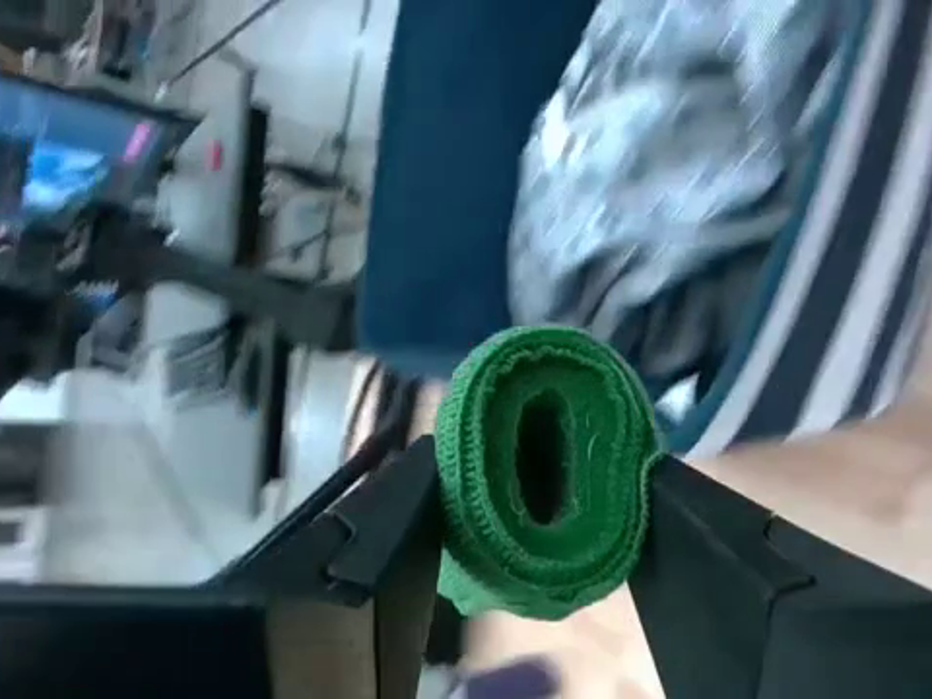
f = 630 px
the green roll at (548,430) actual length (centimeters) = 4
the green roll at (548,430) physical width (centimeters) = 3
